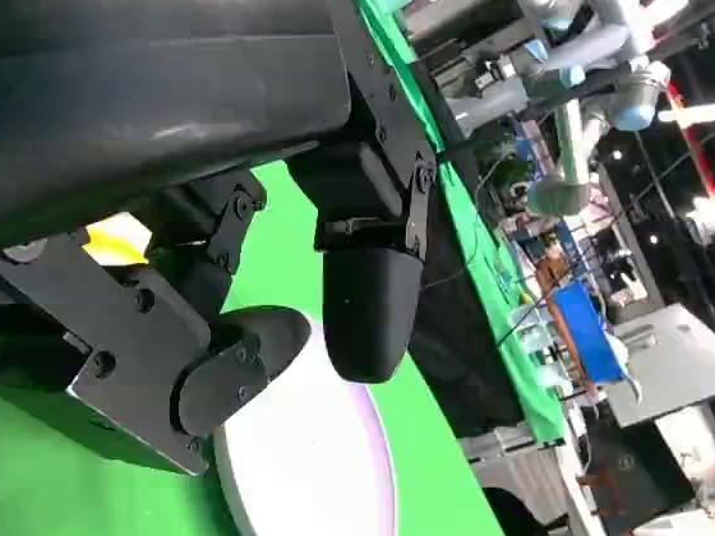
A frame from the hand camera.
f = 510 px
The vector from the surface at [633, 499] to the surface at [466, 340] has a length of 61.2 cm.
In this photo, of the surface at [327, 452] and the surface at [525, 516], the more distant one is the surface at [525, 516].
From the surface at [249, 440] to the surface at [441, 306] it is 83.7 cm.
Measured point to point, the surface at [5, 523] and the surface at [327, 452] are 23.1 cm apart.
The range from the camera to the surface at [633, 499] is 122.3 cm.
